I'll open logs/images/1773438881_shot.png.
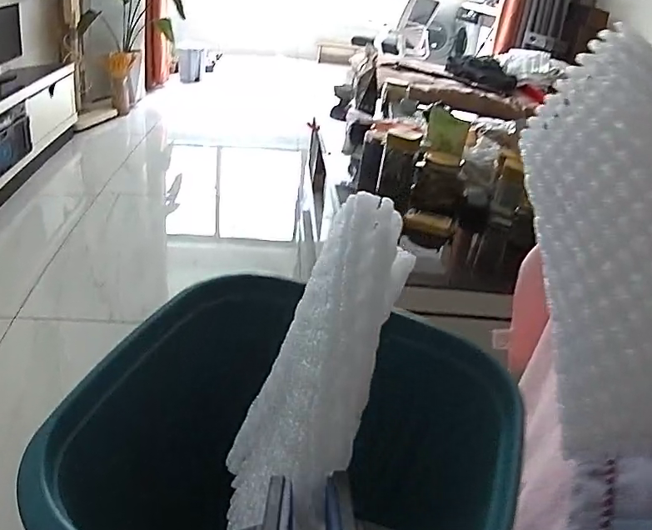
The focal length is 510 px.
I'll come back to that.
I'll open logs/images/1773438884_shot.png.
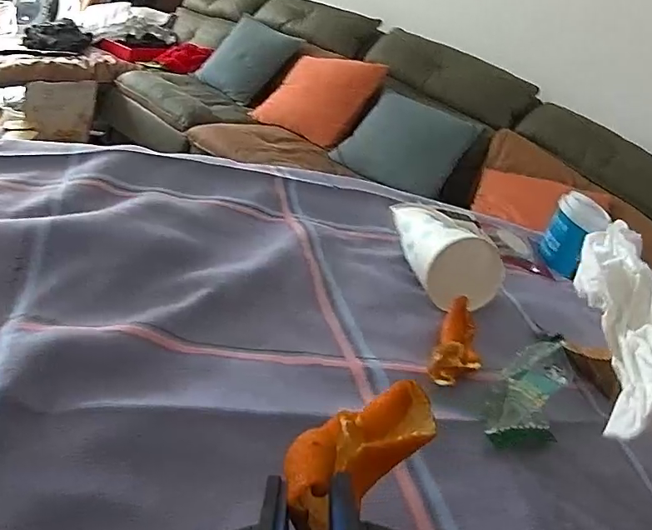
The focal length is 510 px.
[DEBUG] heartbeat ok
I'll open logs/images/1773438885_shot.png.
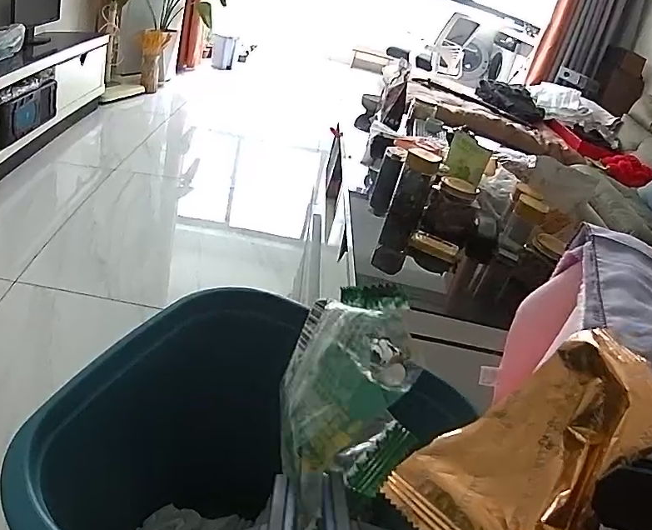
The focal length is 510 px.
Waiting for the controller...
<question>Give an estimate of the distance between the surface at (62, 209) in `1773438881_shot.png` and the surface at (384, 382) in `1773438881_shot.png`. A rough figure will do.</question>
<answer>A string stretched from the surface at (62, 209) in `1773438881_shot.png` to the surface at (384, 382) in `1773438881_shot.png` would measure 6 feet.</answer>
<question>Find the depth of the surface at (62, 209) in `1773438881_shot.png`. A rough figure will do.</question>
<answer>The z-distance from the camera to the surface at (62, 209) in `1773438881_shot.png` is 6 feet.</answer>
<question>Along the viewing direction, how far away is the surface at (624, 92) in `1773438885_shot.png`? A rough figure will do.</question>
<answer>In camera coordinates, the surface at (624, 92) in `1773438885_shot.png` has a depth of 9 feet.</answer>
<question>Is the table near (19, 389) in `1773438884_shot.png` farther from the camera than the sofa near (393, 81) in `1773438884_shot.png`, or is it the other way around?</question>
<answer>Looking at the table near (19, 389) in `1773438884_shot.png` and the sofa near (393, 81) in `1773438884_shot.png`, the one further back is the sofa.</answer>
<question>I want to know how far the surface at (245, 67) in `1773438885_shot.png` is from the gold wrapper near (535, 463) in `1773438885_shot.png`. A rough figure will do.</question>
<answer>Measured in 3D, the distance from the surface at (245, 67) in `1773438885_shot.png` to the gold wrapper near (535, 463) in `1773438885_shot.png` is 13 feet.</answer>
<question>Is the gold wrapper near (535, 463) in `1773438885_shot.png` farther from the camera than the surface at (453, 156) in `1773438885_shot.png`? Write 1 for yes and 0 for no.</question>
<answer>0</answer>
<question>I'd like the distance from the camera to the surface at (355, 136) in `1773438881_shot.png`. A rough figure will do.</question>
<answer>The surface at (355, 136) in `1773438881_shot.png` sits 5 feet from the camera.</answer>
